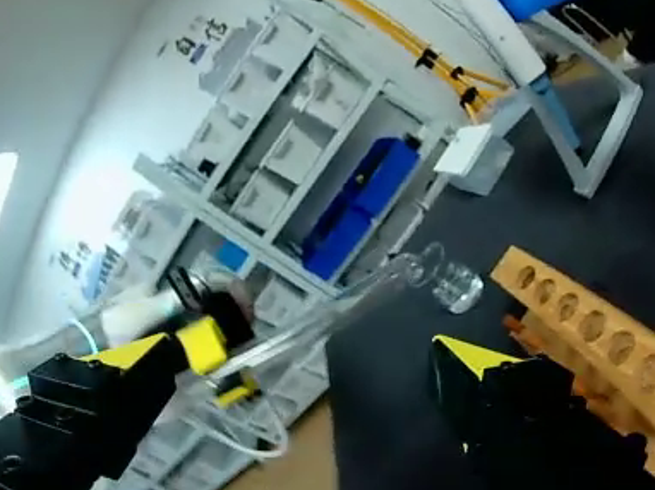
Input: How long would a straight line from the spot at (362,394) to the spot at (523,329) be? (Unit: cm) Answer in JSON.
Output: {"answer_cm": 34.8}
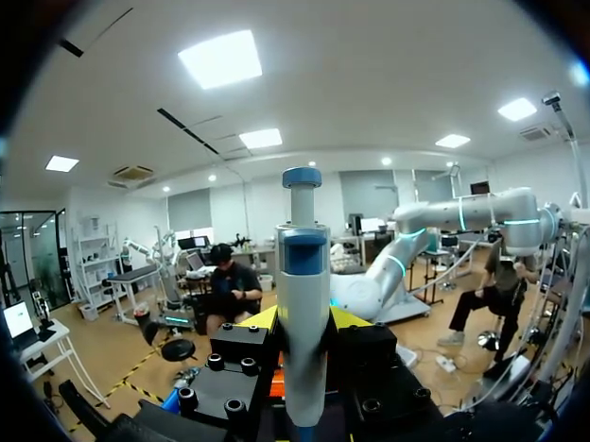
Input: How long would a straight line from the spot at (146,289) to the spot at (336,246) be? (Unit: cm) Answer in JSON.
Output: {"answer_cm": 480.1}
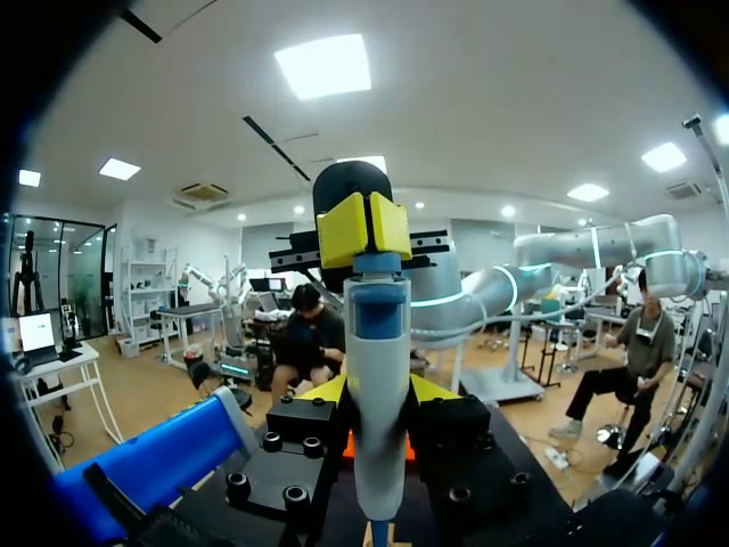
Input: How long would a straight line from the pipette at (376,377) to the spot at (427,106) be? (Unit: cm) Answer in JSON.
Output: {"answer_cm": 229.5}
